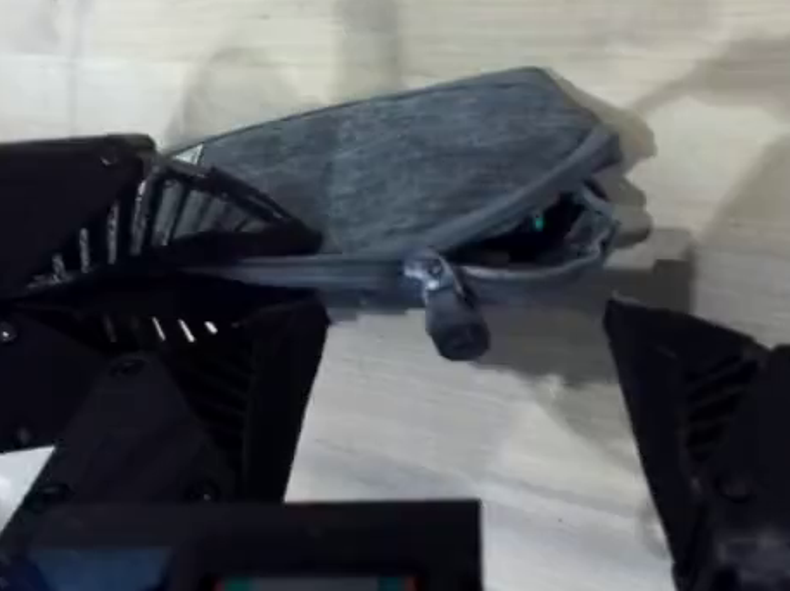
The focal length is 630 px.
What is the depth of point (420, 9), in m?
0.26
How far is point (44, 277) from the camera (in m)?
0.17
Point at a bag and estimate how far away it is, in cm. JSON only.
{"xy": [439, 175], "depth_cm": 19.8}
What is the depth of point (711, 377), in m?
0.14
